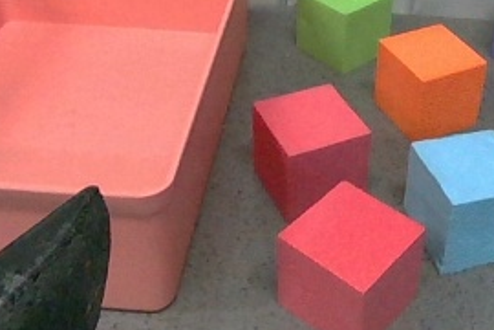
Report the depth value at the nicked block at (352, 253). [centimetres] About 38.4 cm
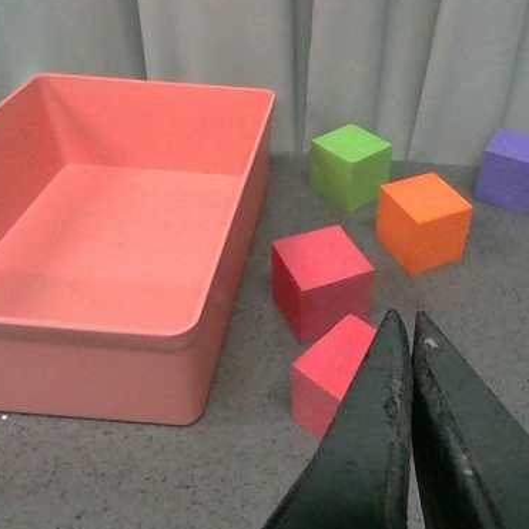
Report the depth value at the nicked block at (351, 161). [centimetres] About 55.4 cm
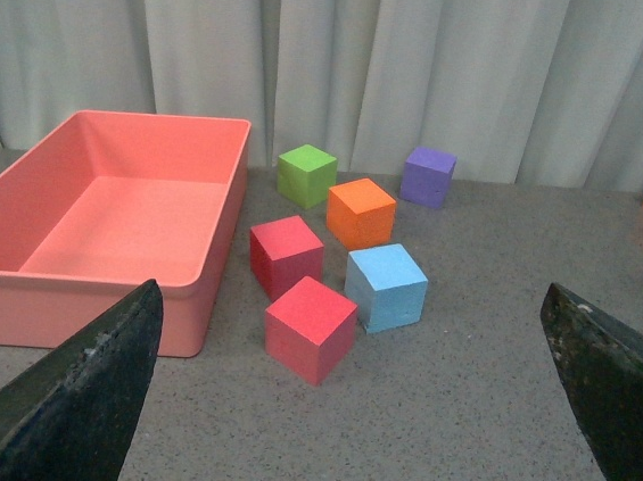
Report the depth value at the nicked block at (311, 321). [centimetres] About 38.3 cm
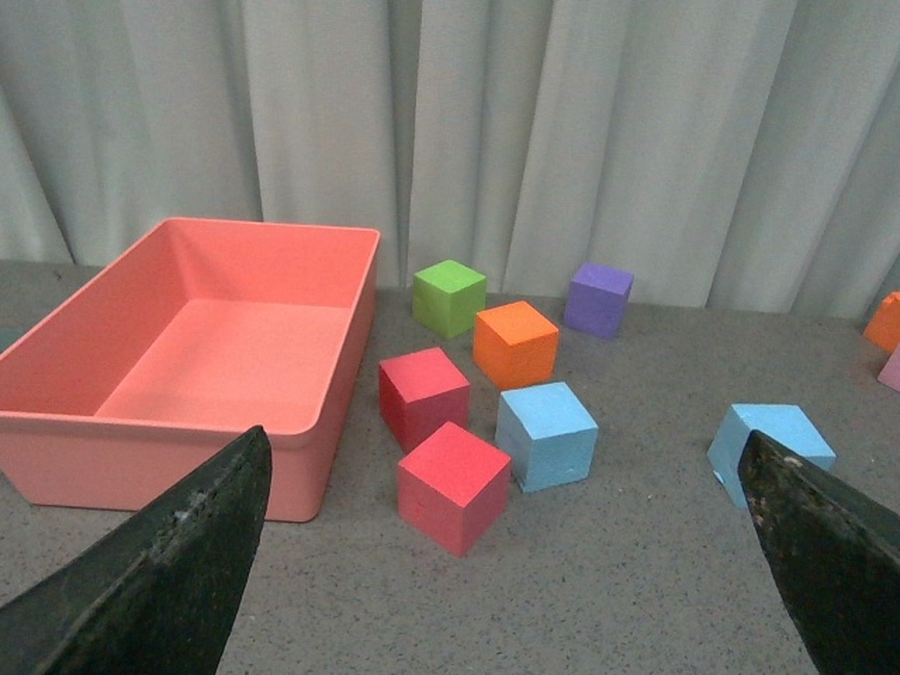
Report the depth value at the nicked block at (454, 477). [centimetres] About 38.4 cm
